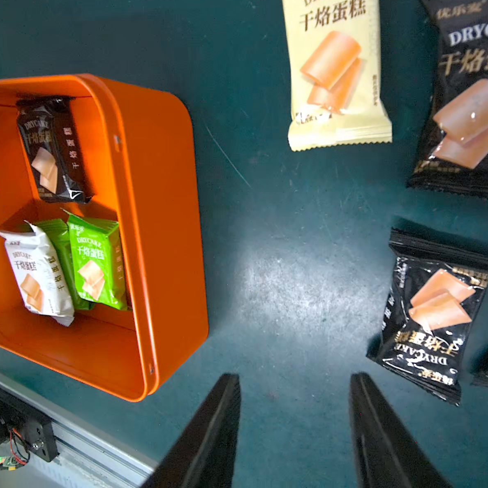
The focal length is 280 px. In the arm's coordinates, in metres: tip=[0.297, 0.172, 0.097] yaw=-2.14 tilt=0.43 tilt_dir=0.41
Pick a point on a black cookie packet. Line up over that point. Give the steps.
Black cookie packet: pixel (442, 274)
Spot straight below the gripper: (343, 290)
Error right in the picture ≈ 0.051 m
Error up in the picture ≈ 0.022 m
Picture right, in the arm's axes = (cos(yaw), sin(yaw)) = (cos(-2.14), sin(-2.14)) = (-0.539, -0.842)
Picture up, in the arm's axes = (-sin(yaw), cos(yaw)) = (0.842, -0.539)
Move = error right × picture right + error up × picture up = 0.051 × (-0.539, -0.842) + 0.022 × (0.842, -0.539) = (-0.009, -0.055) m
Goal = tip + move = (0.297, 0.172) + (-0.009, -0.055) = (0.288, 0.117) m
Distance to move = √((-0.009)² + (-0.055)²) = 0.056 m
Lined up already (within 0.02 m)? 0.056 ≥ 0.02, so no
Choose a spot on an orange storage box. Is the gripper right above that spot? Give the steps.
Orange storage box: pixel (121, 351)
Spot straight below the gripper: (343, 290)
Error right in the picture ≈ -0.175 m
Error up in the picture ≈ -0.068 m
Picture right, in the arm's axes = (cos(yaw), sin(yaw)) = (cos(-2.14), sin(-2.14)) = (-0.539, -0.842)
Picture up, in the arm's axes = (-sin(yaw), cos(yaw)) = (0.842, -0.539)
Move = error right × picture right + error up × picture up = -0.175 × (-0.539, -0.842) + (-0.068) × (0.842, -0.539) = (0.037, 0.184) m
Goal = tip + move = (0.297, 0.172) + (0.037, 0.184) = (0.334, 0.356) m
Distance to move = √(0.037² + 0.184²) = 0.188 m
Lined up (within 0.02 m)? 0.188 ≥ 0.02, so no
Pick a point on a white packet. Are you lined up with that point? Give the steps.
White packet: pixel (28, 247)
Spot straight below the gripper: (343, 290)
Error right in the picture ≈ -0.249 m
Error up in the picture ≈ 0.011 m
Picture right, in the arm's axes = (cos(yaw), sin(yaw)) = (cos(-2.14), sin(-2.14)) = (-0.539, -0.842)
Picture up, in the arm's axes = (-sin(yaw), cos(yaw)) = (0.842, -0.539)
Move = error right × picture right + error up × picture up = -0.249 × (-0.539, -0.842) + 0.011 × (0.842, -0.539) = (0.143, 0.204) m
Goal = tip + move = (0.297, 0.172) + (0.143, 0.204) = (0.440, 0.376) m
Distance to move = √(0.143² + 0.204²) = 0.249 m
Lined up (within 0.02 m)? 0.249 ≥ 0.02, so no
